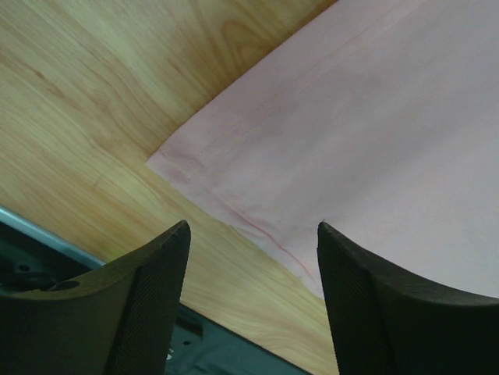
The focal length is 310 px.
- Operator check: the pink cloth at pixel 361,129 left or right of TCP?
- right
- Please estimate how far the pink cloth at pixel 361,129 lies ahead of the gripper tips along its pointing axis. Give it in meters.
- ~0.055 m
